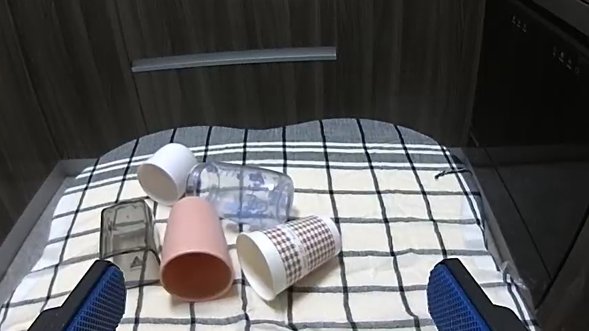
From the camera, which is not to the right of the other, the smoky square cup located at (129, 234) or the chequered paper cup located at (291, 244)?
1. the chequered paper cup
2. the smoky square cup
2

If a tool sweeps the chequered paper cup located at (291, 244) leftward in the camera image, does the chequered paper cup located at (291, 244) get closer to the pink cup located at (193, 251)?
1. no
2. yes
2

Sweeping your gaze down the frame from its upper edge, which would you notice first, the chequered paper cup located at (291, 244) or the white cup located at (167, 172)?
1. the white cup
2. the chequered paper cup
1

